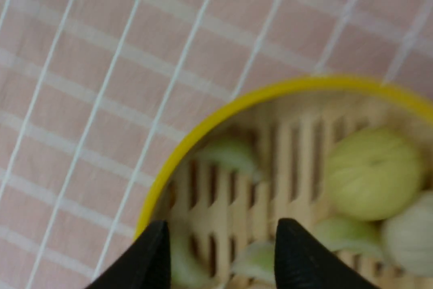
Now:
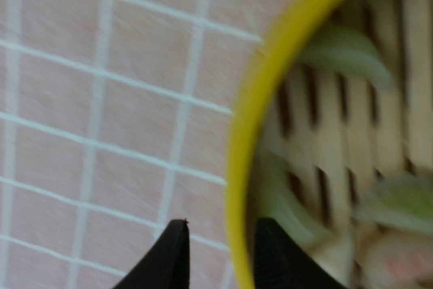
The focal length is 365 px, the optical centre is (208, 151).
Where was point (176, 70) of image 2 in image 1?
[128, 155]
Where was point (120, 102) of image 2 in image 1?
[86, 172]
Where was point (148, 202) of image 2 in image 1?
[91, 252]
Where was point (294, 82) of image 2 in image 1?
[199, 170]
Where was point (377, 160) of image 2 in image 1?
[250, 231]
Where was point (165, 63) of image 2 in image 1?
[121, 150]
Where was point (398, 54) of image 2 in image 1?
[267, 161]
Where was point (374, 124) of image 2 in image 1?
[250, 206]
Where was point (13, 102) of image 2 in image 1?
[11, 164]
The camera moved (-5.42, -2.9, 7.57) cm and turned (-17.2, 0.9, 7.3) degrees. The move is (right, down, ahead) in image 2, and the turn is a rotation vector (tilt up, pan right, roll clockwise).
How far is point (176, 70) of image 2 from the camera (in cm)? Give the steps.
Match in image 1: (128, 155)
Lens distortion: small
Corrected for the turn = (128, 155) rotated by (17.2, -0.9, -7.3) degrees = (113, 54)
Shift in x = 113 - 176 = -63 px
Pixels from centre = 113 - 208 = -95 px
Depth = (focal length * move right - pixels from centre * move ahead) / shift = (365 * (-5.42) - (-95) * 7.57) / (-63) = (-1978.3 - (-719.15)) / (-63) = -1259.15 / (-63) = 20.0 cm
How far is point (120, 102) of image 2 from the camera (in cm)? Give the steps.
Match in image 1: (86, 172)
Lens distortion: small
Corrected for the turn = (86, 172) rotated by (17.2, -0.9, -7.3) degrees = (73, 77)
Shift in x = 73 - 120 = -47 px
Pixels from centre = 73 - 208 = -135 px
Depth = (focal length * move right - pixels from centre * move ahead) / shift = (365 * (-5.42) - (-135) * 7.57) / (-47) = (-1978.3 - (-1021.95)) / (-47) = -956.35 / (-47) = 20.3 cm
